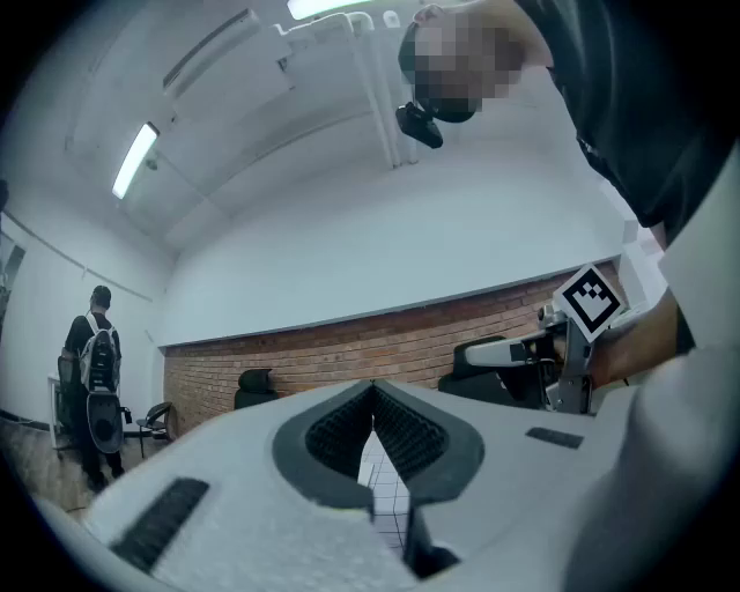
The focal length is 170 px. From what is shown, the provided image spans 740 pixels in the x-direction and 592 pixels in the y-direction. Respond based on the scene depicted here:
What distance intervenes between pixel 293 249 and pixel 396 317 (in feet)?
3.297

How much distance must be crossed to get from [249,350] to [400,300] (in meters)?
1.350

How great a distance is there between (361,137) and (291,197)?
98.3 centimetres

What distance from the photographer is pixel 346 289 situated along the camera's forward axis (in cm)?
110.8

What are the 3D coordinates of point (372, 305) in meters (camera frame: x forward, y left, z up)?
(1.027, -0.015, -0.066)

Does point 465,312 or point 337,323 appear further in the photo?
point 337,323

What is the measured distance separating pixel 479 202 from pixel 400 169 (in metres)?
0.797

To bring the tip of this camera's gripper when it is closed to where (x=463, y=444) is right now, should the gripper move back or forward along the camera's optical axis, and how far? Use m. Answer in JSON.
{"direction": "back", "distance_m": 0.068}

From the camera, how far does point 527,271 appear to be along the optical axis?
0.865 m

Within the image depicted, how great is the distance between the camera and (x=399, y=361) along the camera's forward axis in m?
1.008

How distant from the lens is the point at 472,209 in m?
1.104

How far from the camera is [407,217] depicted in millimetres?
1202

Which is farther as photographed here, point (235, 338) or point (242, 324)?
point (235, 338)

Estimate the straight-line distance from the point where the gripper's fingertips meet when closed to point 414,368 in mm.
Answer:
978

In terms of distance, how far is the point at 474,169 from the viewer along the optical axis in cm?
124.3

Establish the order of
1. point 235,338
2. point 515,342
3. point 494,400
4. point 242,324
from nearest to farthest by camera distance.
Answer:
point 515,342, point 494,400, point 242,324, point 235,338

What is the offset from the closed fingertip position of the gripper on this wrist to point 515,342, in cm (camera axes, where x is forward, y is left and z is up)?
(4.7, -15.3, 0.0)

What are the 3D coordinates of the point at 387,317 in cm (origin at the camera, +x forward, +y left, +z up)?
(112.7, -11.5, -14.9)

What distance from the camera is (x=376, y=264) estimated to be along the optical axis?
44.19 inches

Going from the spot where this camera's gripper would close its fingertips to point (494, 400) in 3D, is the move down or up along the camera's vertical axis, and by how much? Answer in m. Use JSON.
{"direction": "down", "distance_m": 0.470}

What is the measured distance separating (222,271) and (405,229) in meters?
1.923

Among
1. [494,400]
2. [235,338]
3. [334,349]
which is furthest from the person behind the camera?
[235,338]

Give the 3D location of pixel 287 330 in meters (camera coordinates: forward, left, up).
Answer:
(1.277, 0.651, -0.278)

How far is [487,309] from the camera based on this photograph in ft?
3.222

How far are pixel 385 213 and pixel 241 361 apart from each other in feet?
5.775

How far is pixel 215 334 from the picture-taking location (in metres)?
1.290

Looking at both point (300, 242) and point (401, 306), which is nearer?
point (401, 306)
